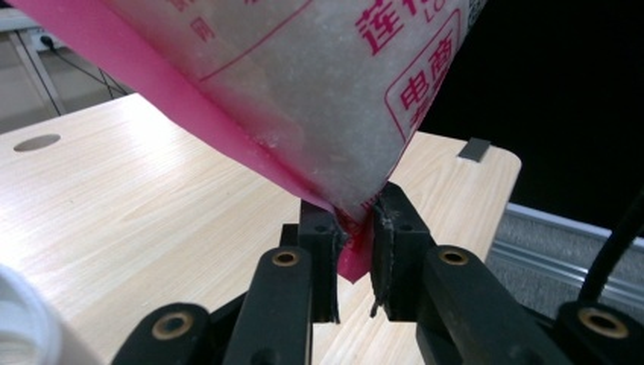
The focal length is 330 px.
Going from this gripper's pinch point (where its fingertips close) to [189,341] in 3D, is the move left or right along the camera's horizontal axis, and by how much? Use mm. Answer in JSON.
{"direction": "left", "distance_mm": 31}

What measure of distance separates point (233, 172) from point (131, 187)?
9.4cm

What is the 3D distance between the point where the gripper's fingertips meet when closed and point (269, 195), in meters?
0.177

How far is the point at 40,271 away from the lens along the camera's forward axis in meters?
0.227

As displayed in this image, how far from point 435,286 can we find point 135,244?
241 millimetres

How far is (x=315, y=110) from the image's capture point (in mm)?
73

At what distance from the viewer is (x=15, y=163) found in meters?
0.360

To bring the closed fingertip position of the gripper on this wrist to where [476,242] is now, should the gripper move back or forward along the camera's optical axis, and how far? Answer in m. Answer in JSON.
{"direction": "forward", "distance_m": 0.106}

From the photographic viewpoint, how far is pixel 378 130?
0.080 meters

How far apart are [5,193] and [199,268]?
243 millimetres

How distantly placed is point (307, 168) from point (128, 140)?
38.1 centimetres

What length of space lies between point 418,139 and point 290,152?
0.284 metres

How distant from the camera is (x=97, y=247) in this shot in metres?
0.243

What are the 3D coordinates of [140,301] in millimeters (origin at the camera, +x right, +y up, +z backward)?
(-112, -73, -201)

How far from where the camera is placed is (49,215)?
0.916 ft

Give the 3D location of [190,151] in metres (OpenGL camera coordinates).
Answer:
(-0.142, 0.034, -0.356)

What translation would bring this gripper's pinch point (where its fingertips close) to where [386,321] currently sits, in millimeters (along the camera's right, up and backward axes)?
(25, -68, -65)

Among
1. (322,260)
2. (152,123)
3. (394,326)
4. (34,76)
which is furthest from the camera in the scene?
(34,76)

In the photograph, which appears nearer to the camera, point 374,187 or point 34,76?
point 374,187

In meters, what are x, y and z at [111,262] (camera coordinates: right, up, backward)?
(-0.148, -0.056, -0.229)

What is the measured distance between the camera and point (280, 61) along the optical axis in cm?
6.6

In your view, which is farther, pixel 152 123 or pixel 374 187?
pixel 152 123

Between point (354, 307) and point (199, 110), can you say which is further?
point (354, 307)

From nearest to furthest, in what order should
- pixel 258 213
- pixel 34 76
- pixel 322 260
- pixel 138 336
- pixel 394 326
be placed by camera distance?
1. pixel 138 336
2. pixel 322 260
3. pixel 394 326
4. pixel 258 213
5. pixel 34 76

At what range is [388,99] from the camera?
77mm

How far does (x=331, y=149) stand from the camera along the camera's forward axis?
8.0 cm

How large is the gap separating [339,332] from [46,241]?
0.238 m
